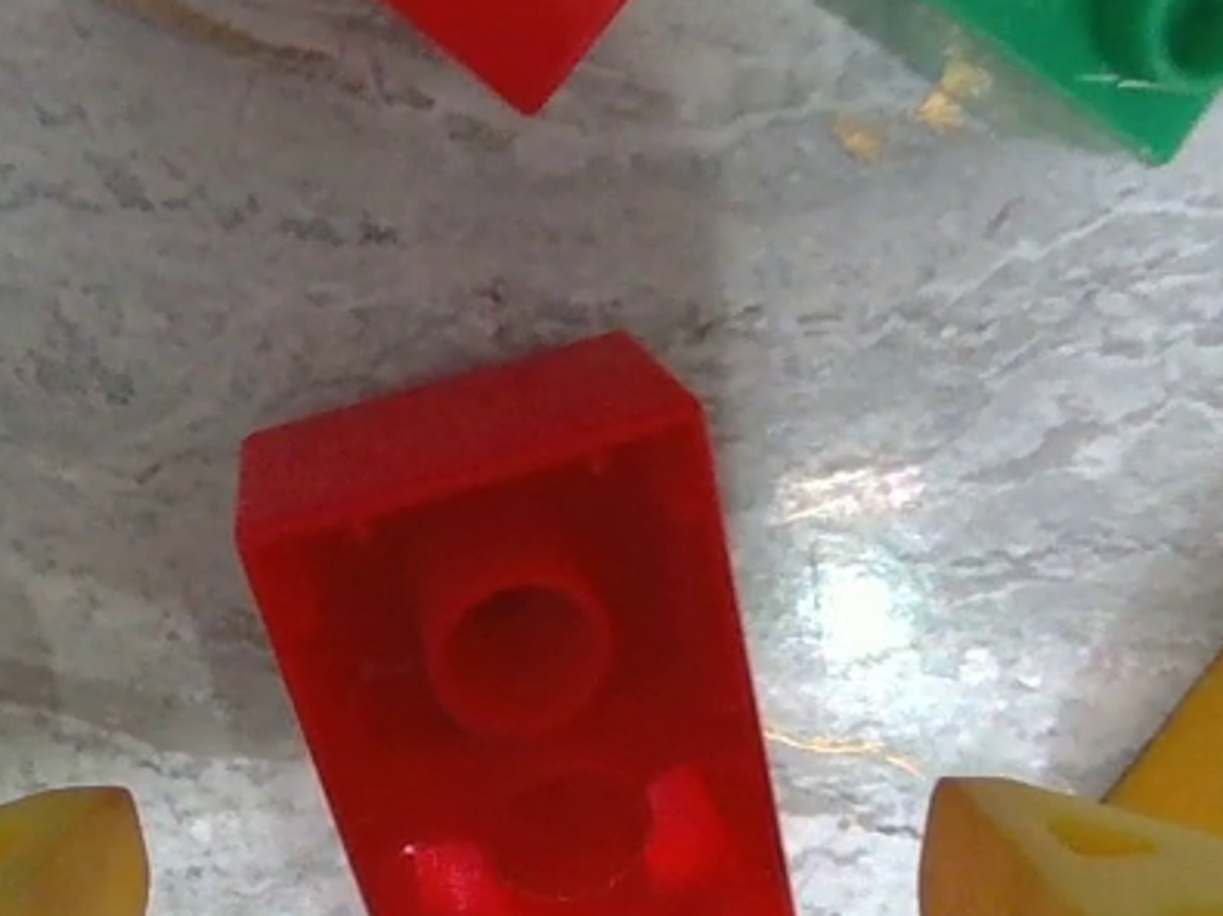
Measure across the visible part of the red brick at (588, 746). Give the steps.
Actual span ≈ 3.2 cm
Opposite edges: (331, 819), (755, 700)
Span in pixels = √((755 − 331)² + (819 − 700)²) = 440 px
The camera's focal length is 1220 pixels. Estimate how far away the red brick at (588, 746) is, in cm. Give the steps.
Distance = focal length × actual span / span in pixels = 1220 × 3.2 / 440 = 8.9 cm
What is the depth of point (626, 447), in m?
0.083
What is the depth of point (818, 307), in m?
0.105
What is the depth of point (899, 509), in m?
0.113
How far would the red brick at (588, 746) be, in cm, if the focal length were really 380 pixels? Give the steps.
Distance = focal length × actual span / span in pixels = 380 × 3.2 / 440 = 2.8 cm
